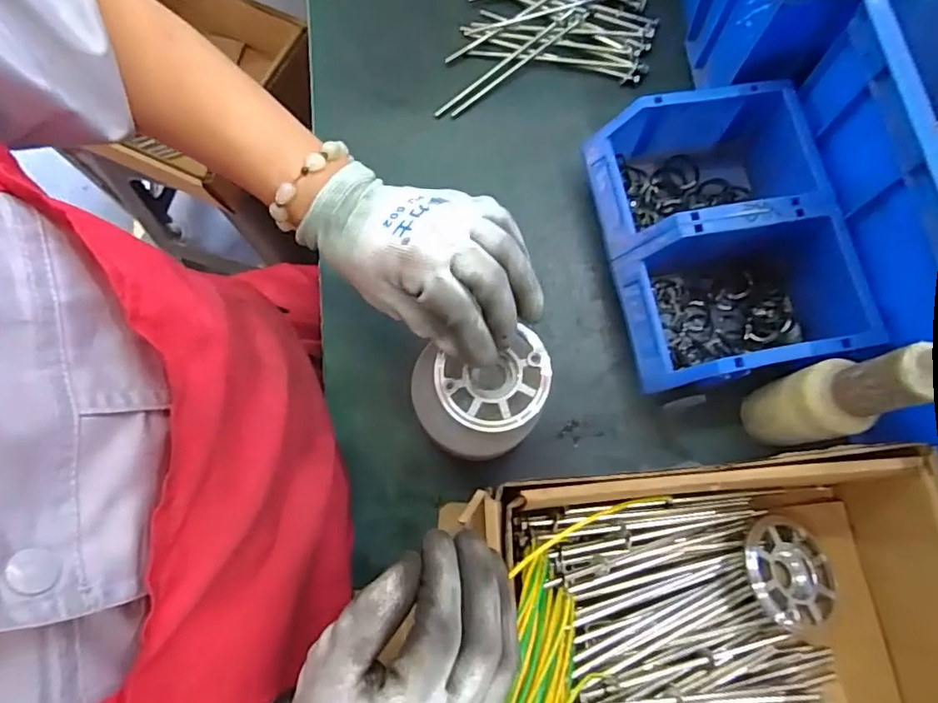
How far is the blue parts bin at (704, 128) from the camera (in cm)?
43.6
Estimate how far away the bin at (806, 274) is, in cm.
40.9
